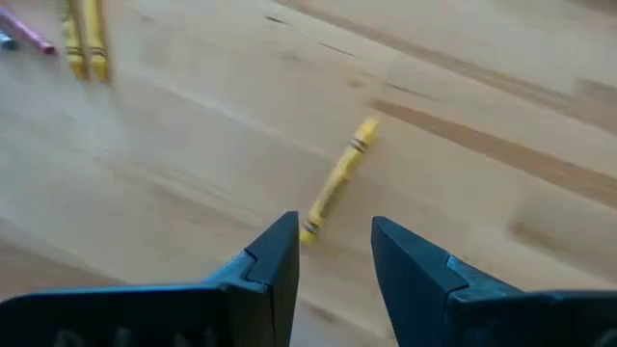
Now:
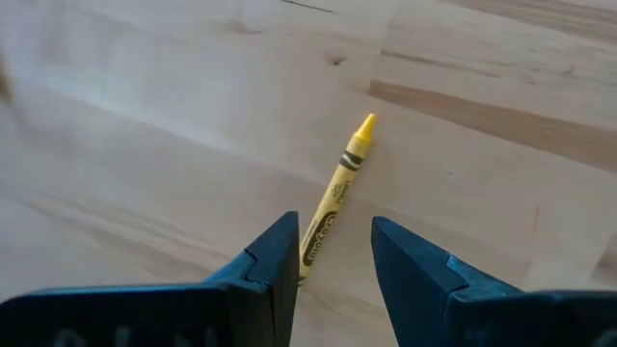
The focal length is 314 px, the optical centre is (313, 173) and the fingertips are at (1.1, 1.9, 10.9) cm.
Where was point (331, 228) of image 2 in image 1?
[343, 192]
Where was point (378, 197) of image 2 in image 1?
[376, 173]
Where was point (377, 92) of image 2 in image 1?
[380, 107]
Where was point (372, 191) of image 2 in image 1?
[373, 170]
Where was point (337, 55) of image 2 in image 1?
[355, 82]
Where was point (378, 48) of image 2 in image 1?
[382, 81]
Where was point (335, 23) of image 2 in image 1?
[355, 63]
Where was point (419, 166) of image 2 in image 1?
[405, 155]
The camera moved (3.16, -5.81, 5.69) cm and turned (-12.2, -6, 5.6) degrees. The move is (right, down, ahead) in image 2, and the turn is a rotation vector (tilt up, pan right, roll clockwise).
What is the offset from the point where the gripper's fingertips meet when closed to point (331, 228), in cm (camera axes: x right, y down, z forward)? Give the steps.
In image 1: (343, 192)
Lens distortion: small
Without the rotation = (343, 192) rotated by (12.2, 6, -5.6) degrees = (376, 120)
Disparity in y = 120 - 228 = -108 px
Pixels from centre = 120 - 173 = -53 px
Depth = (focal length × move down - pixels from centre × move ahead) / disparity = (314 × (-5.81) - (-53) × 5.69) / (-108) = (-1824.34 - (-301.57)) / (-108) = -1522.77 / (-108) = 14.1 cm
Right of the camera = (x - centre x) × depth / focal length = (331 - 313) × 14.1 / 314 = 0.8 cm
Down from the camera = (y - centre y) × depth / focal length = (228 - 173) × 14.1 / 314 = 2.5 cm
Offset = (right, down, depth) - fingertips = (0.8, 2.5, 14.1) - (1.1, 1.9, 10.9) = (-0.3, 0.6, 3.2) cm
Would closing now pinch that exact spot? no
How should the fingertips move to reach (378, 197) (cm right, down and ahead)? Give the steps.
In image 1: (376, 173)
Lens distortion: small
Without the rotation = (376, 173) rotated by (12.2, 6, -5.6) degrees = (410, 96)
Disparity in y = 96 - 197 = -101 px
Pixels from centre = 96 - 173 = -77 px
Depth = (focal length × move down - pixels from centre × move ahead) / disparity = (314 × (-5.81) - (-77) × 5.69) / (-101) = (-1824.34 - (-438.13)) / (-101) = -1386.21 / (-101) = 13.7 cm
Right of the camera = (x - centre x) × depth / focal length = (378 - 313) × 13.7 / 314 = 2.8 cm
Down from the camera = (y - centre y) × depth / focal length = (197 - 173) × 13.7 / 314 = 1.0 cm
Offset = (right, down, depth) - fingertips = (2.8, 1.0, 13.7) - (1.1, 1.9, 10.9) = (1.7, -0.9, 2.8) cm
Would closing now pinch that exact spot? no
